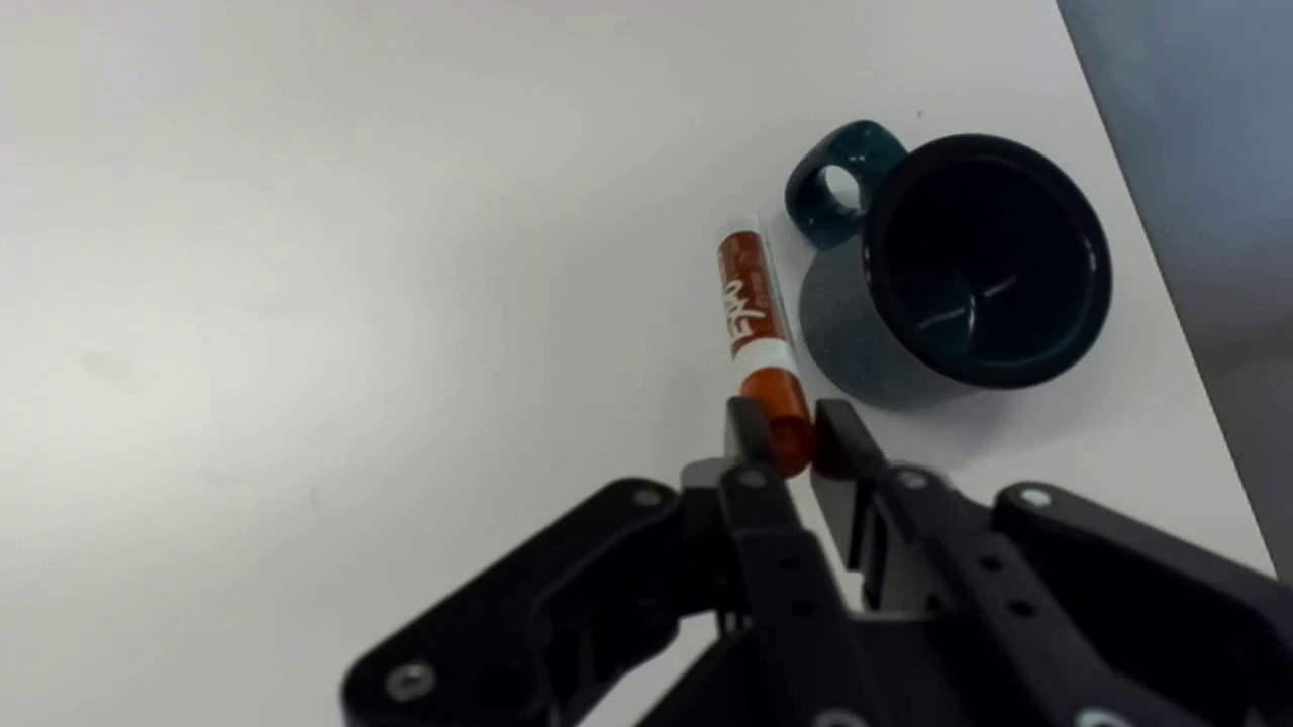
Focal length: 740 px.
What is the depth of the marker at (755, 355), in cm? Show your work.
True size: about 1.6 cm
Opposite edges: (733, 362), (790, 346)
Apparent size = sqrt((790 - 733)^2 + (362 - 346)^2) = 59 px
Distance from the camera = focal length * true size / apparent size = 740 * 1.6 / 59 = 20.1 cm
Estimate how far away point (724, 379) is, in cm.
35.8
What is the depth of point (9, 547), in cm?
30.2
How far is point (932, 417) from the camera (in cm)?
36.8
